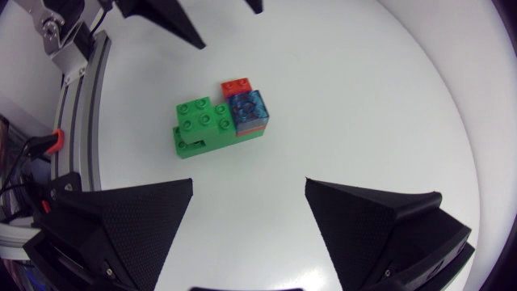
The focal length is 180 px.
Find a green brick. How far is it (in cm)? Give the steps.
Position in the image: (196, 117)
Endpoints: (190, 101), (202, 139)
Size in pixels = sqrt((202 - 190)**2 + (139 - 101)**2) = 40 px
True size ~ 3.5 cm
Distance from the camera = focal length * true size / size in pixels = 180 * 3.5 / 40 = 15.8 cm
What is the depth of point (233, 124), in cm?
17.2
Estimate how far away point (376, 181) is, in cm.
20.0
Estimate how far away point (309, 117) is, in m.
0.22
